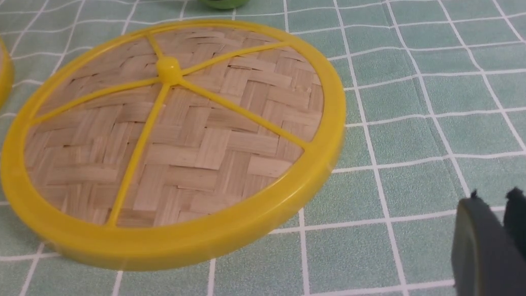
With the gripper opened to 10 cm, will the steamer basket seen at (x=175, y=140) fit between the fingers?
No.
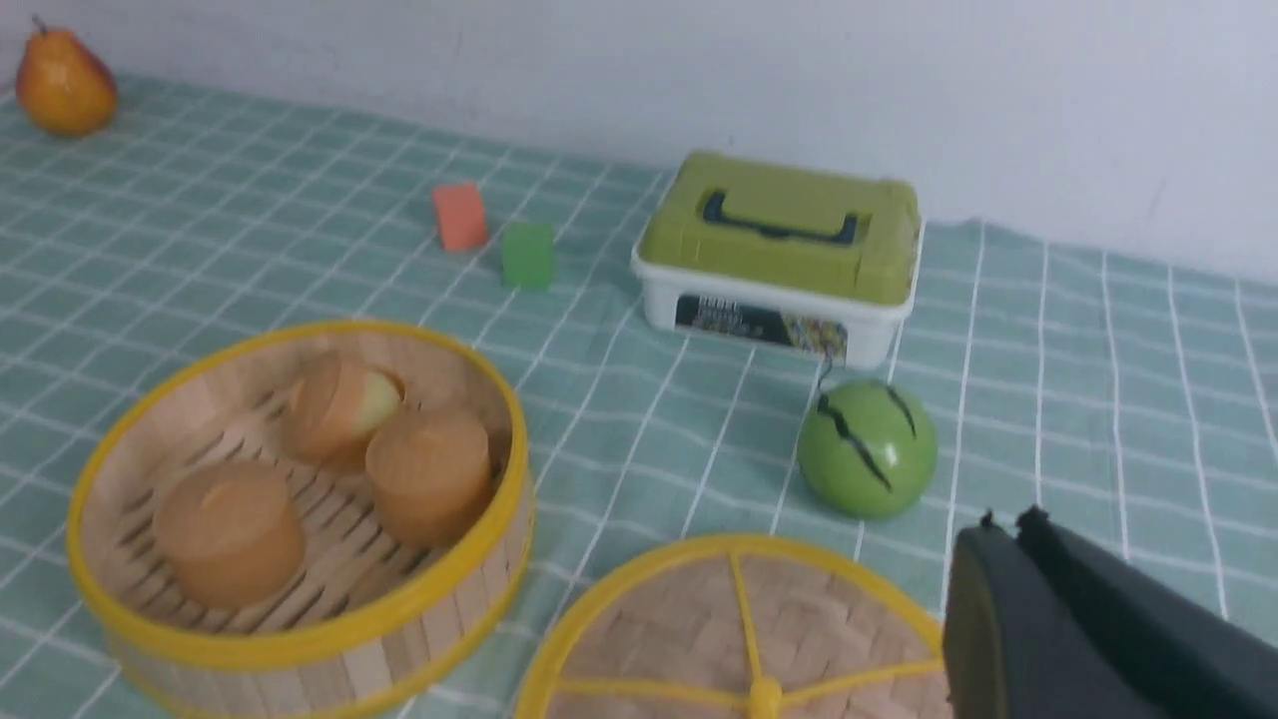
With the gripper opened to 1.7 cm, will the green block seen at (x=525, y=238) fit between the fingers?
No.
